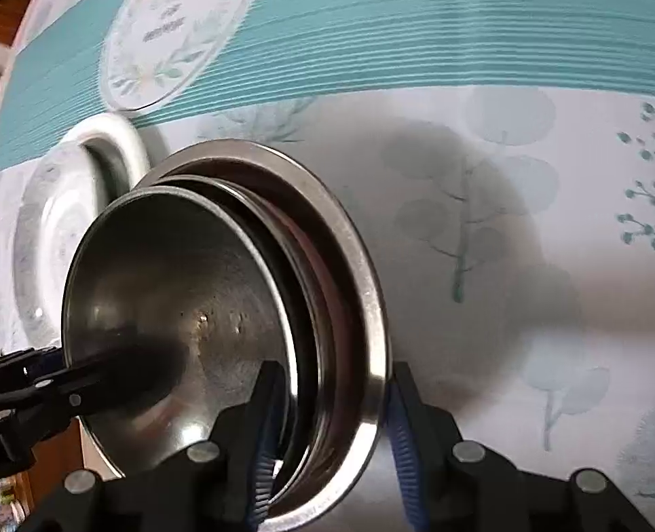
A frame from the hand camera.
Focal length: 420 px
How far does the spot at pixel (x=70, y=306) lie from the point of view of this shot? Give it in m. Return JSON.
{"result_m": 0.149}
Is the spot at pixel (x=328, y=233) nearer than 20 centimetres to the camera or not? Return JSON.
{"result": true}
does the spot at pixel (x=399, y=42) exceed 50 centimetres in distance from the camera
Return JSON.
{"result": false}
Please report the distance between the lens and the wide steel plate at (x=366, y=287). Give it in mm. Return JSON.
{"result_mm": 115}
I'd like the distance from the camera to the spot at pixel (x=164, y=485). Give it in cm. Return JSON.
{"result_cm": 6.7}
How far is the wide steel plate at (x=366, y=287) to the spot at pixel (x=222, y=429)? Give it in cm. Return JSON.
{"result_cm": 5.4}
